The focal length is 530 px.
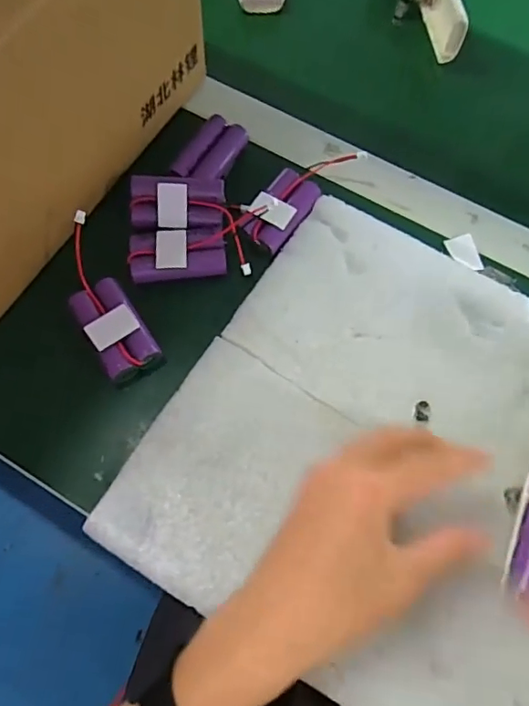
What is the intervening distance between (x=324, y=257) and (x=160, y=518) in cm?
20.5

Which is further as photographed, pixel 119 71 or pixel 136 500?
pixel 119 71

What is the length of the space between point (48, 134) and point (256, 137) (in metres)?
0.17

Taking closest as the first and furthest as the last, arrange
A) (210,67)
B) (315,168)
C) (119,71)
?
(119,71), (315,168), (210,67)

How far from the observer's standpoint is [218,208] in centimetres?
37.8

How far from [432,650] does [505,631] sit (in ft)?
0.13

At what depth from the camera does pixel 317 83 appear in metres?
0.51

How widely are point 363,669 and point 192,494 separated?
13.0 cm

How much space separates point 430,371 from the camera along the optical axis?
0.35 m

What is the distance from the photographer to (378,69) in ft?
1.68

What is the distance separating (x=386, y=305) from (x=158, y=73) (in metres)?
0.23

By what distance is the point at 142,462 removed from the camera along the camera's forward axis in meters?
0.32

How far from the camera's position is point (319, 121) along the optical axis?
0.53 metres

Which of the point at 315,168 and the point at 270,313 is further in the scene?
the point at 315,168

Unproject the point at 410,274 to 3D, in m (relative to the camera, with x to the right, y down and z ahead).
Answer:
(0.102, -0.055, 0.370)

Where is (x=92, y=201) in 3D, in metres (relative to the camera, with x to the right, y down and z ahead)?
(-0.125, -0.111, 0.387)

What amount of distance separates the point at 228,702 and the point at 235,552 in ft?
0.25

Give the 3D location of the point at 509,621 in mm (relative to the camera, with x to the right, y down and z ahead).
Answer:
(130, 142, 280)

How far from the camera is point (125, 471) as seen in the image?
1.041ft

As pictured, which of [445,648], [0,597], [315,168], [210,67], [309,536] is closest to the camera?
[309,536]

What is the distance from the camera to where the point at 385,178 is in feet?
1.34

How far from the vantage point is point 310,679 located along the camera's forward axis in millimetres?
269

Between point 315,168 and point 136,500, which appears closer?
point 136,500
